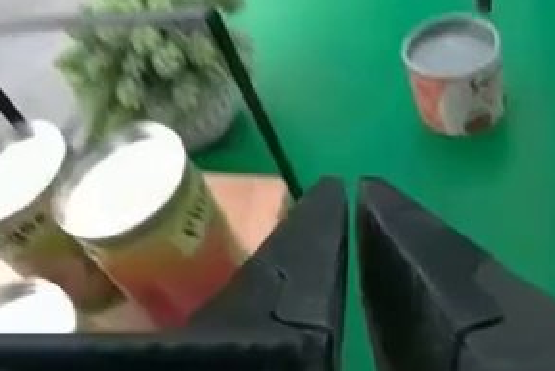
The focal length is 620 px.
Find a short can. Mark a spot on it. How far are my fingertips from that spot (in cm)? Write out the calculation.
Where the fingertips would meet: pixel (351, 203), depth ≈ 11.0 cm
Short can: pixel (454, 74), depth ≈ 40.2 cm
Ahead = object depth - fingertip depth = 40.2 - 11.0 = 29.2 cm
Right of the fingertips ≈ 9.4 cm
Down from the fingertips ≈ -3.2 cm
Distance = sqrt(ahead^2 + right^2 + down^2) = sqrt(29.2^2 + 9.4^2 + (-3.2)^2) = 30.8 cm
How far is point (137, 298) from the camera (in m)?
0.30
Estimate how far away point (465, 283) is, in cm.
6.7
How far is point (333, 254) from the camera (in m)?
0.07
